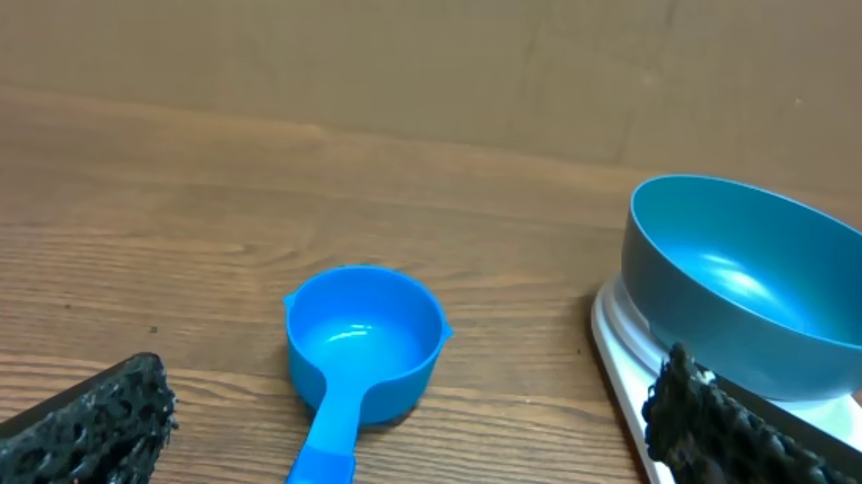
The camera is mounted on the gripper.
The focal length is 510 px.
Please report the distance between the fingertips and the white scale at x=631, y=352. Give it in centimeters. 26.4
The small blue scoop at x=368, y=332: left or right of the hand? left
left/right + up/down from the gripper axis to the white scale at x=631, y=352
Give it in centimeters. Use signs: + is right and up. [13.1, -15.1]
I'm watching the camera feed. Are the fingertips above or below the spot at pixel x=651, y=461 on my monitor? above
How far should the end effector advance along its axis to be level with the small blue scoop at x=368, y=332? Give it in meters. 0.179
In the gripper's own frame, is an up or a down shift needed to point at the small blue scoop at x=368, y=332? down
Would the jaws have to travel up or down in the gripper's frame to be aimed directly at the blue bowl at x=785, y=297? down
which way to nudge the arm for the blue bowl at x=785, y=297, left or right right
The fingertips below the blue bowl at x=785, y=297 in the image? yes
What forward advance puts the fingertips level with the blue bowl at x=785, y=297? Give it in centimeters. 21.9
